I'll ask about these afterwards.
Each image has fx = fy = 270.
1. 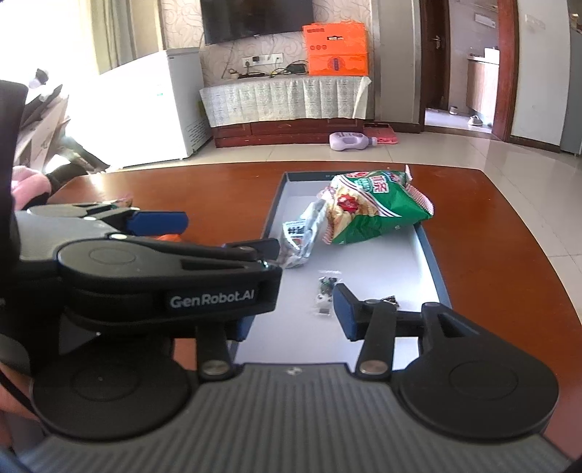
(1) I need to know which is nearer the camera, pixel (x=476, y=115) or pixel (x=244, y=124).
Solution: Pixel (x=244, y=124)
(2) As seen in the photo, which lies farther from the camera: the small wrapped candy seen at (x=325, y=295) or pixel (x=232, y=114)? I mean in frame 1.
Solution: Pixel (x=232, y=114)
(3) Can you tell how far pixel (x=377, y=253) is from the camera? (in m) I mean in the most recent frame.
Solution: 0.30 m
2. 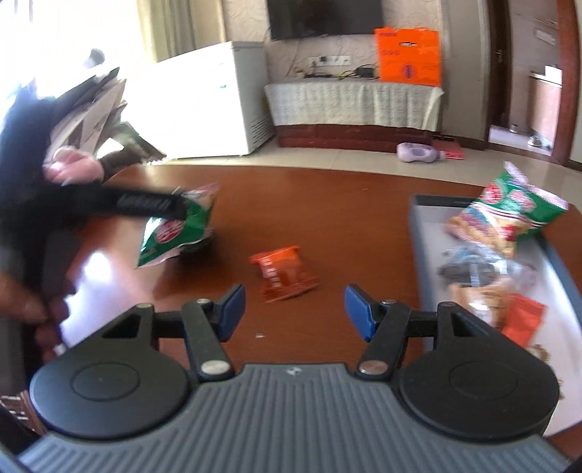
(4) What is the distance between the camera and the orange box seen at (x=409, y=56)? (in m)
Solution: 1.33 m
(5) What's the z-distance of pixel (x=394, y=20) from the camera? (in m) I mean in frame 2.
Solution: 1.51 m
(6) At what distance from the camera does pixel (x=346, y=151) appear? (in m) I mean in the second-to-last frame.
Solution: 1.75 m
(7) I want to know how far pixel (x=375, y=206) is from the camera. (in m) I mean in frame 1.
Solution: 0.28 m
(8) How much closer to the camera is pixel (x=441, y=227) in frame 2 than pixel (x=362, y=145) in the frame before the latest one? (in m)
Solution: 1.40 m
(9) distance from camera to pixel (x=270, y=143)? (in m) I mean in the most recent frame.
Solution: 2.15 m
